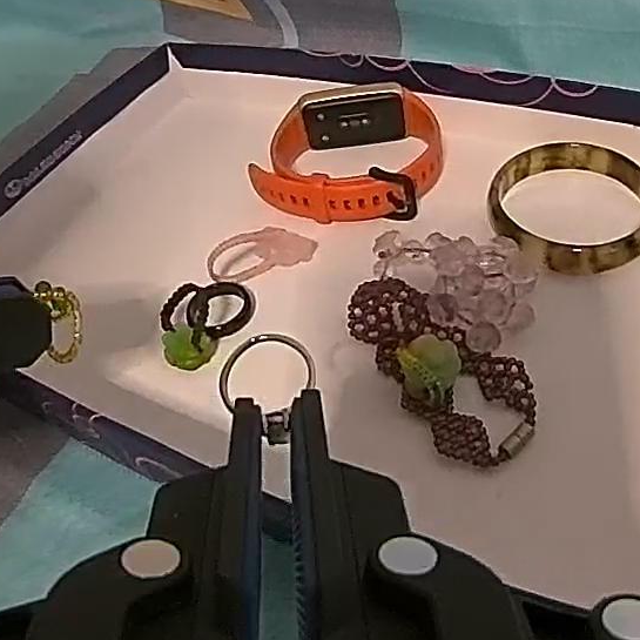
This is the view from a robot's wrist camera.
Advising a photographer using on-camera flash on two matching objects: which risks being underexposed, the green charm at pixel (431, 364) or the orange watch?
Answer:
the orange watch
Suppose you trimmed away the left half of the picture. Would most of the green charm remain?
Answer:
yes
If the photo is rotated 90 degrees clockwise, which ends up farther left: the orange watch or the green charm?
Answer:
the green charm
